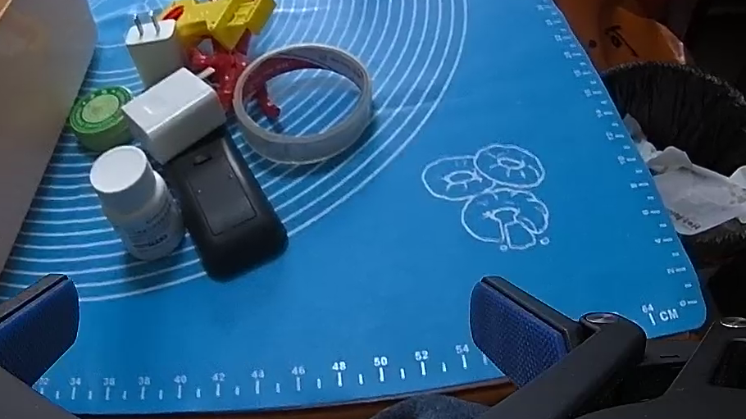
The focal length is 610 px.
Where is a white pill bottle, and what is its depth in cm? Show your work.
Pixel: (133, 193)
Endpoints: (108, 221), (167, 186)
Size in pixels = sqrt((167 - 108)^2 + (221 - 186)^2) = 69 px
Actual size ≈ 3.7 cm
Distance from the camera = focal length * actual size / size in pixels = 610 * 3.7 / 69 = 32.7 cm
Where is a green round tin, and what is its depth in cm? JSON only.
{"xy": [102, 119], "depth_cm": 40.8}
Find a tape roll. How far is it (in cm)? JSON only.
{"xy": [305, 102], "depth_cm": 40.7}
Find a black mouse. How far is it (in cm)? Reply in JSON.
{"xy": [229, 213], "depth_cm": 32.7}
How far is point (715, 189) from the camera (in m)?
0.504
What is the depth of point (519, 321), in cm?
10.7
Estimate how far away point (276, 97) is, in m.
0.417
